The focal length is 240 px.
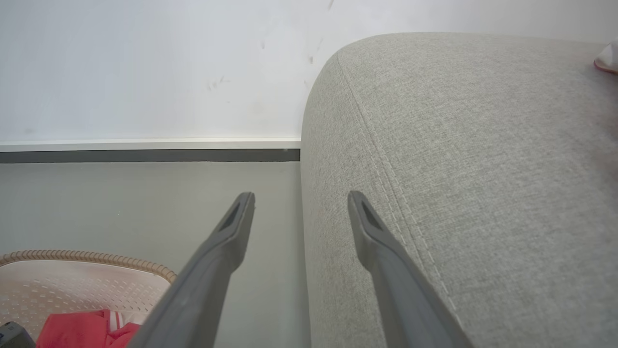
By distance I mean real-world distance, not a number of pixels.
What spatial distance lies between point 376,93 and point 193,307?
0.187 meters

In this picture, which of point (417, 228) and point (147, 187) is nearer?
point (417, 228)

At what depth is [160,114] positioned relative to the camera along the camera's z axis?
51.0 centimetres

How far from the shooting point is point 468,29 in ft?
1.348

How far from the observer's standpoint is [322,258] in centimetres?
17.3

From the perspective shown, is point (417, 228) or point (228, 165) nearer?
point (417, 228)

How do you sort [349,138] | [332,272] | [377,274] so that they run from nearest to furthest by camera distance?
[377,274]
[332,272]
[349,138]

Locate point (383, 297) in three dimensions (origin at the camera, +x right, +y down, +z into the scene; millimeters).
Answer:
(23, 32, 71)

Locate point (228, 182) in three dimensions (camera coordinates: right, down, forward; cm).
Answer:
(-19.6, -2.4, 56.2)

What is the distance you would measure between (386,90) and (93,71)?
1.887ft

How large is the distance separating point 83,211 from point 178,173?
21.0 cm

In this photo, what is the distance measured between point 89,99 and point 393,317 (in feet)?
2.256

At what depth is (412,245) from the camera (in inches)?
4.21

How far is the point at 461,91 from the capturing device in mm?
157

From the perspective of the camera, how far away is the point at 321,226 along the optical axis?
0.185 meters

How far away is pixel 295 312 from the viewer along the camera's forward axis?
38.3 cm

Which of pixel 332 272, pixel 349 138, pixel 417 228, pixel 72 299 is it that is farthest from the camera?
pixel 72 299

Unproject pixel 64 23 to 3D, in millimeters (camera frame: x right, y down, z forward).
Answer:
(-435, -299, 379)

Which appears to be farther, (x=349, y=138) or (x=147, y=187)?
(x=147, y=187)

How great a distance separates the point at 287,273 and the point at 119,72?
0.510m

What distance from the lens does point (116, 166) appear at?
1.896 feet

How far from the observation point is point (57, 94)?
1.531ft

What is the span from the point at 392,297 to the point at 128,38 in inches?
22.72
